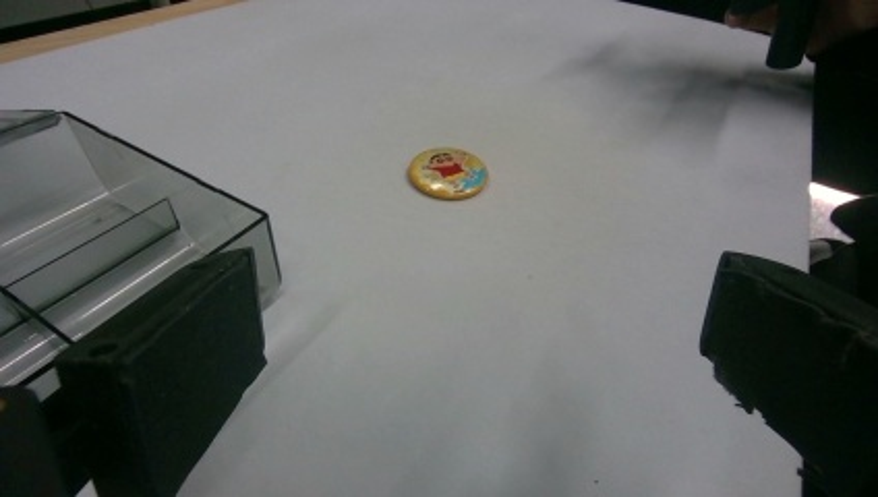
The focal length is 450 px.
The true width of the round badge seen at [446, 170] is 4 centimeters.
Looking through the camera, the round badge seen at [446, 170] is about 25 centimeters away.
